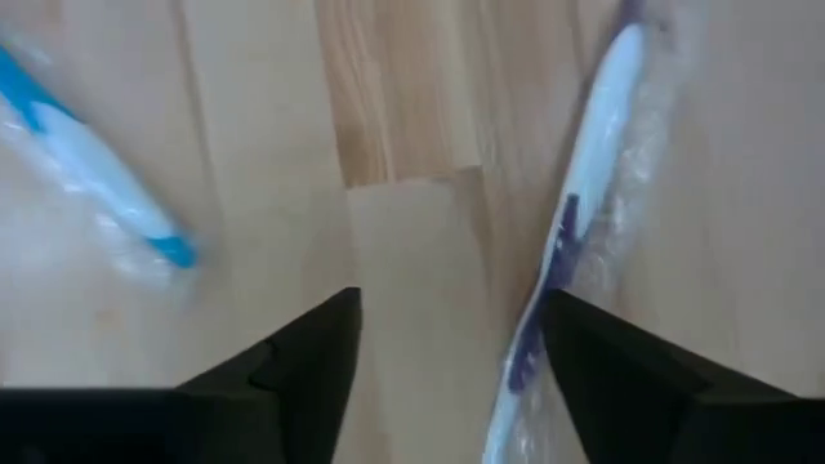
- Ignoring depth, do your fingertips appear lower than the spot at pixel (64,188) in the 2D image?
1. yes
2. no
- 1.
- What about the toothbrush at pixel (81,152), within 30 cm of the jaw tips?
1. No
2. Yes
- 2.
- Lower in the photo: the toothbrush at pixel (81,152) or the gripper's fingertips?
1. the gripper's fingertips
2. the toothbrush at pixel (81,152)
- 1.
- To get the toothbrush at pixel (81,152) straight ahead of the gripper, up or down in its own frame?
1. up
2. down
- 1.
